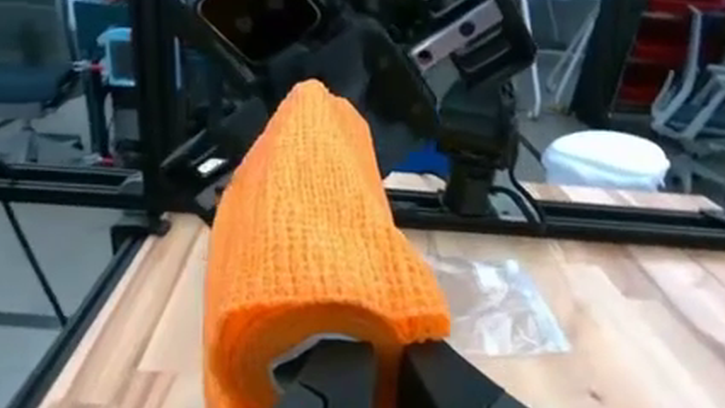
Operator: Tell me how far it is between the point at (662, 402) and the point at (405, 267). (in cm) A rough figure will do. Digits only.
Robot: 42
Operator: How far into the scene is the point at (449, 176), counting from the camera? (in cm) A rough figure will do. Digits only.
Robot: 66
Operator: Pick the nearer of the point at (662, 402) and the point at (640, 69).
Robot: point at (662, 402)
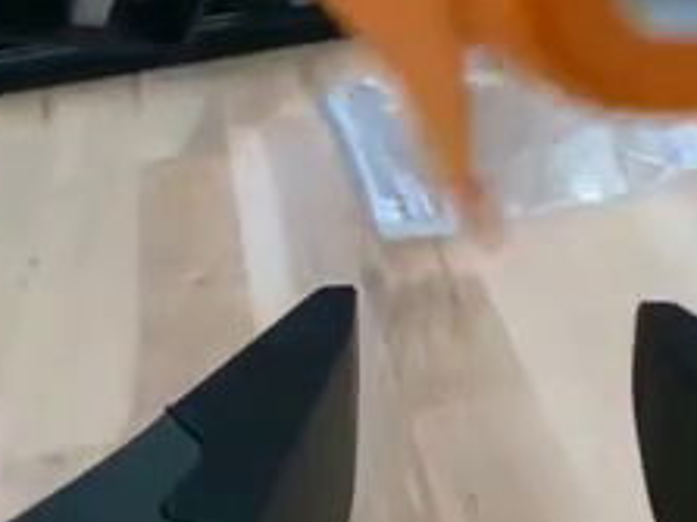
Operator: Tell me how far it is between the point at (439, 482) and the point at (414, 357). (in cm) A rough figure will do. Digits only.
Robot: 6
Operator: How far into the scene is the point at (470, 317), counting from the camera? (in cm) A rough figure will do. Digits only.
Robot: 37
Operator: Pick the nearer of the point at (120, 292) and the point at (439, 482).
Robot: point at (439, 482)
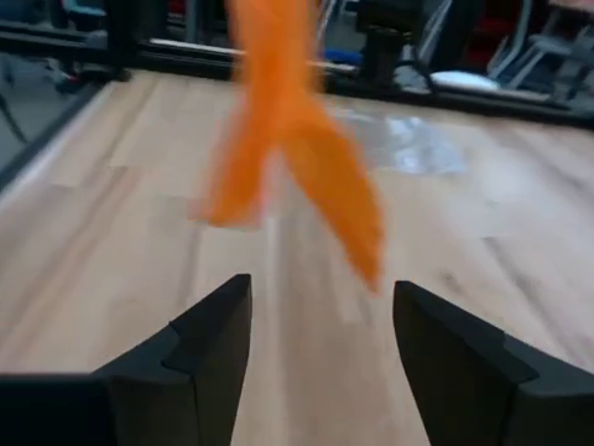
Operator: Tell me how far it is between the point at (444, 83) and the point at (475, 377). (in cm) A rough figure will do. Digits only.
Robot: 66
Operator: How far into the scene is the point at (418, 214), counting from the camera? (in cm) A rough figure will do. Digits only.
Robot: 34
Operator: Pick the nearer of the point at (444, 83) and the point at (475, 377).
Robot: point at (475, 377)
